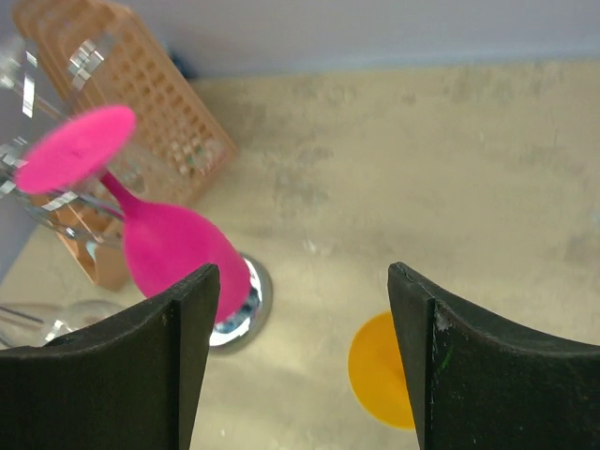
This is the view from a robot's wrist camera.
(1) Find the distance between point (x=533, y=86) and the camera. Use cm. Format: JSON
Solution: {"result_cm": 52.5}
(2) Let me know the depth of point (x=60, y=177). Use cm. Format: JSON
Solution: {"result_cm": 19.3}
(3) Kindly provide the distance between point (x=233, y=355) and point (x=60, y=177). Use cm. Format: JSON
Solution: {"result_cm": 35.5}
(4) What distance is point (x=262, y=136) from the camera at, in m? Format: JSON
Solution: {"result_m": 0.660}
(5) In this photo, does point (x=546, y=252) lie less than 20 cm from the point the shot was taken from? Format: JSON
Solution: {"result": false}
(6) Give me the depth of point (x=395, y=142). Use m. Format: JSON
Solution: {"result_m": 0.560}
